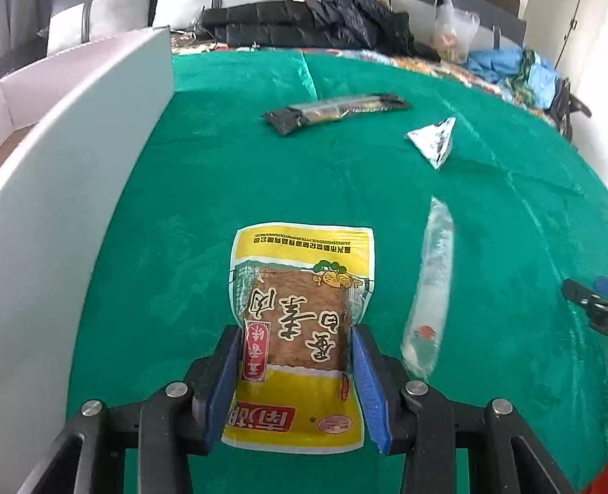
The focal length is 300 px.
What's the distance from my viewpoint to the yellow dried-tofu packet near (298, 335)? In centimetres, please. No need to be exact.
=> ~11 cm
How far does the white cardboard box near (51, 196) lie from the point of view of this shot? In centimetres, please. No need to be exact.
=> ~12 cm
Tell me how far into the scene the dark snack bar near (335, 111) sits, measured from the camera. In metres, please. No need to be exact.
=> ~0.31 m
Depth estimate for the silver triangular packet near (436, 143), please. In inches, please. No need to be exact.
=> ~11 in
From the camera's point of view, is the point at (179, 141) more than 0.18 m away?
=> yes
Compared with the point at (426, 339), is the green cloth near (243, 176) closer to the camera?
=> no
